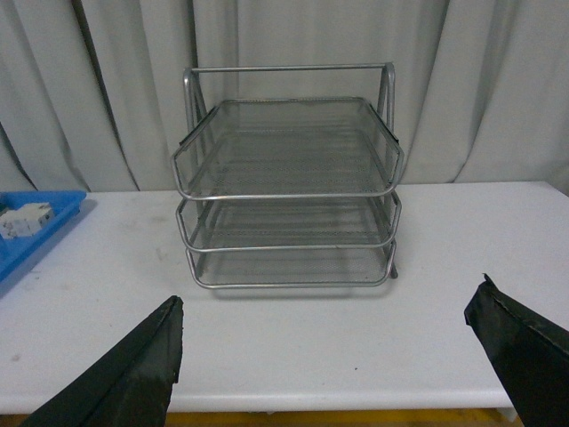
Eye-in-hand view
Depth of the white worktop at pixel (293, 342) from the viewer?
413 mm
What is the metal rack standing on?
A white tabletop
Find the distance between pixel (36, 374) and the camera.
388 mm
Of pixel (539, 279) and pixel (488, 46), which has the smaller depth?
pixel (539, 279)
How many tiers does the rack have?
The rack has three tiers.
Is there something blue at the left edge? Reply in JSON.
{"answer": "yes"}
